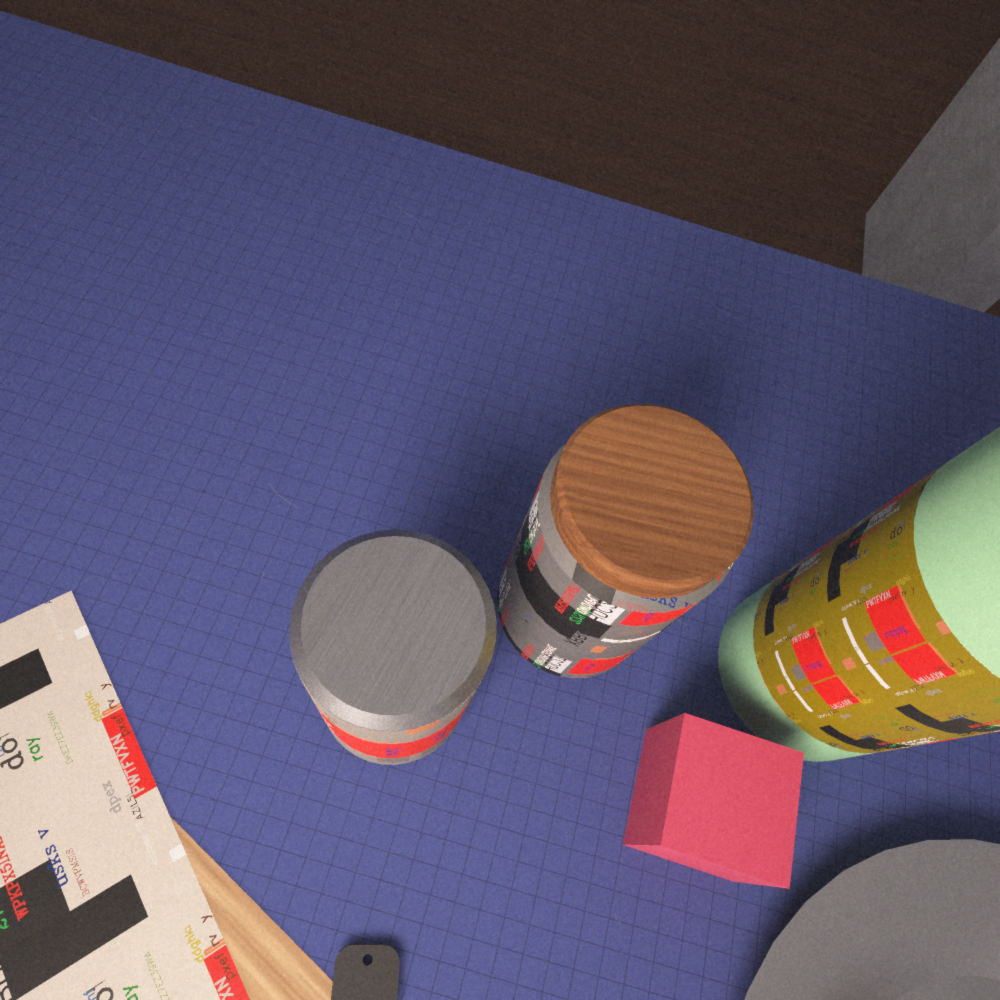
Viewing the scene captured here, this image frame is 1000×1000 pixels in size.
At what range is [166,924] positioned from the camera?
0.29 meters

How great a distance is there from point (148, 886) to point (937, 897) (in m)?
0.34

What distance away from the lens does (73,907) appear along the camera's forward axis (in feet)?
0.96

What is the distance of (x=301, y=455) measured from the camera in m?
0.39

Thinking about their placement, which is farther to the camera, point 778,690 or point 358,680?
point 778,690

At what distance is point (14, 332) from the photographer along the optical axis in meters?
0.40

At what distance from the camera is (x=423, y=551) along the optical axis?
0.24m

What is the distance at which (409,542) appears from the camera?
0.24 metres

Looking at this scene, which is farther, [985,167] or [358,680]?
[985,167]

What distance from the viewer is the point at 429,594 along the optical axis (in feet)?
0.78

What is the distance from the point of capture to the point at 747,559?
39.6cm

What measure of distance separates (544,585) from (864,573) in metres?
0.11

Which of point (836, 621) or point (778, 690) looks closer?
point (836, 621)

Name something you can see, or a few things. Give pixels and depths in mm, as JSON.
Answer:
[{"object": "block", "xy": [716, 801], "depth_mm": 291}]

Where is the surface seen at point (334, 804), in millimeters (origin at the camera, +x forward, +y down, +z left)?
(320, 132, 72)

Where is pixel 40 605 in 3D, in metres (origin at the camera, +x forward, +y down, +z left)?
(0.338, 0.048, 0.211)

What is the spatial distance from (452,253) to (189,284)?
155 millimetres

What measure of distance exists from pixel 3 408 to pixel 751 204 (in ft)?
4.74
